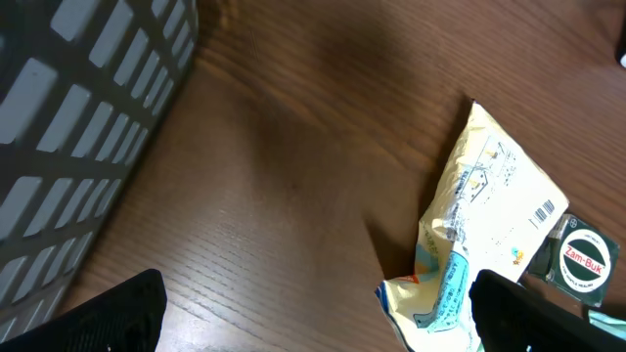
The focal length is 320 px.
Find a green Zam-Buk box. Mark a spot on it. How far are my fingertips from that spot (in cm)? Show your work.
Where the fingertips would meet: pixel (312, 288), depth ~ 9.5 cm
Green Zam-Buk box: pixel (572, 263), depth ~ 27.8 cm
Ahead = object depth - fingertip depth = 27.8 - 9.5 = 18.3 cm
Right of the fingertips ~ 22.8 cm
Down from the fingertips ~ 4.3 cm
Distance = sqrt(ahead**2 + right**2 + down**2) = sqrt(18.3**2 + 22.8**2 + 4.3**2) = 29.6 cm
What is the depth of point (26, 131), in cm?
9.7
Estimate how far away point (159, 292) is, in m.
0.095
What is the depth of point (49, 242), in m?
0.146
